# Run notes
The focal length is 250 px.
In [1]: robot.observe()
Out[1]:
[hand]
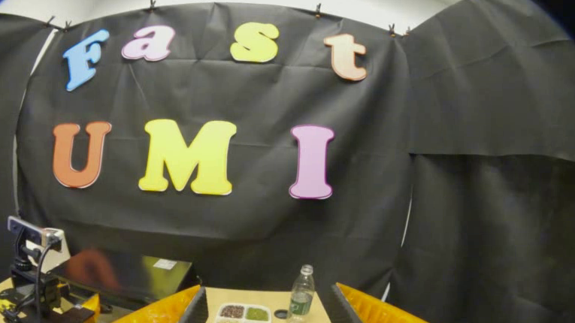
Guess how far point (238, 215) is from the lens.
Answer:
around 0.846m
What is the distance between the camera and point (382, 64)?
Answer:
around 0.987m
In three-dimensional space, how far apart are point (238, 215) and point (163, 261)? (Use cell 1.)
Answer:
around 0.350m
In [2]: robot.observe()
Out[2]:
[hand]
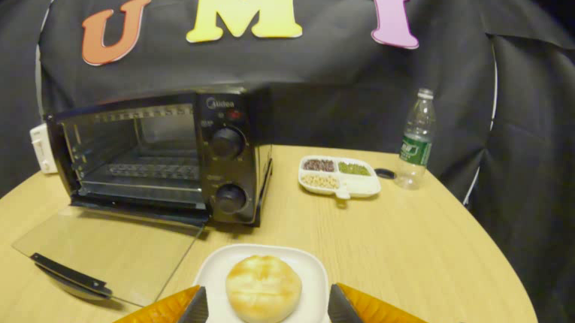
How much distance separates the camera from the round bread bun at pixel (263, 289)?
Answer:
around 0.184m
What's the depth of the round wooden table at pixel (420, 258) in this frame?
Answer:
around 0.280m
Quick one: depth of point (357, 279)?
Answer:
around 0.249m
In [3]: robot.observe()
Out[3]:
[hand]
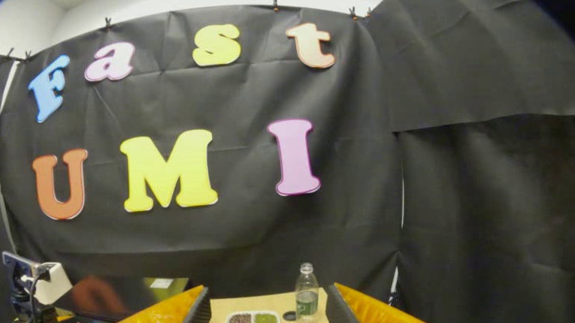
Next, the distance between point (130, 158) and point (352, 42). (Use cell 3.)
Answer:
around 1.109m
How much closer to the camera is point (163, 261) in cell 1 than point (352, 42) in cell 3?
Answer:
0.422m
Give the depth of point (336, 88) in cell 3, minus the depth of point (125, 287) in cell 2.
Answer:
0.732m
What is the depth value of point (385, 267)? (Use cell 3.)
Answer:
around 0.941m
